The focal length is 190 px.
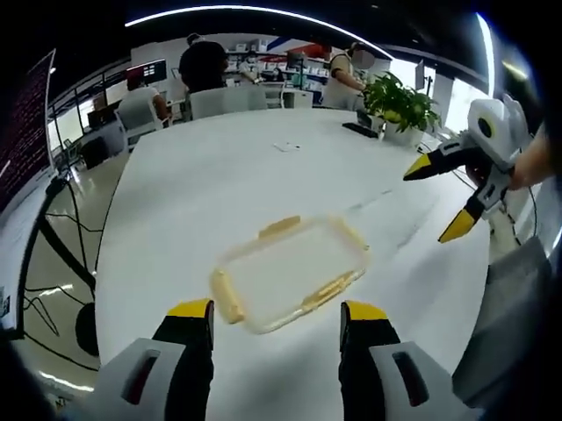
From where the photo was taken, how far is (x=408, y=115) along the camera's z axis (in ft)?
1.798

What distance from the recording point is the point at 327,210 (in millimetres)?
298

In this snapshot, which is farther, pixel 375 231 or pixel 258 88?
pixel 258 88

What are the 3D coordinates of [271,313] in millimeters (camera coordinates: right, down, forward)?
(-6, 99, 174)

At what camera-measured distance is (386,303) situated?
177 millimetres

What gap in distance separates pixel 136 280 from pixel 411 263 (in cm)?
38.8

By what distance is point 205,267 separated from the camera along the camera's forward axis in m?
0.211

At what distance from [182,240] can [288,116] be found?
31.54 inches

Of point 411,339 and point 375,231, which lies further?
point 375,231

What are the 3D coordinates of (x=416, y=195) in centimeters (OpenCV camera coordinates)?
(34.1, -5.5, 35.9)

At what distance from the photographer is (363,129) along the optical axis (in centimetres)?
71.5

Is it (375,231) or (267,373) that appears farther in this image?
(375,231)

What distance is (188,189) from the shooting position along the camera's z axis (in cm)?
33.0

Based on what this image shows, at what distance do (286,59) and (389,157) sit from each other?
4542mm

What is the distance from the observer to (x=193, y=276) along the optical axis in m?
0.200

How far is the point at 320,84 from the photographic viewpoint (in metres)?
3.980

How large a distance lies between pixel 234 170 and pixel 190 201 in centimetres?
12.4
